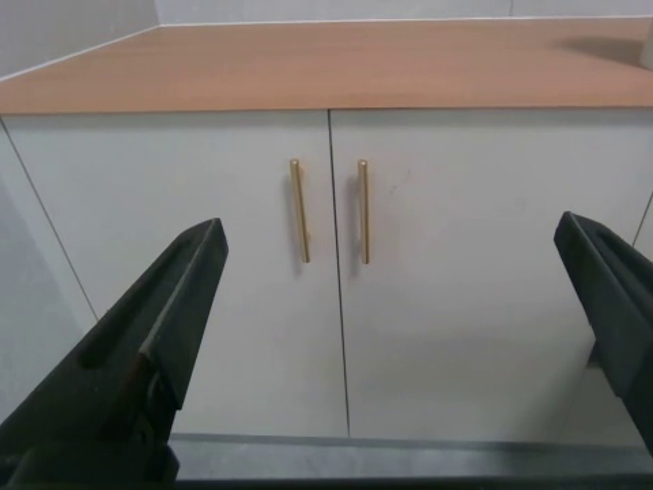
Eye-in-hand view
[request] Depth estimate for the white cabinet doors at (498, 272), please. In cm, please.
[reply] Depth: 62.0 centimeters.
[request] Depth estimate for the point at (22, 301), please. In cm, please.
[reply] Depth: 65.5 centimeters.
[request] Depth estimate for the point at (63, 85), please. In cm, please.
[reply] Depth: 58.3 centimeters.
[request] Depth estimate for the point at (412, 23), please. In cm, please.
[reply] Depth: 93.3 centimeters.
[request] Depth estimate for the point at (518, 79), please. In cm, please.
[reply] Depth: 51.1 centimeters.
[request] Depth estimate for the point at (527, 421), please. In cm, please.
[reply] Depth: 81.8 centimeters.
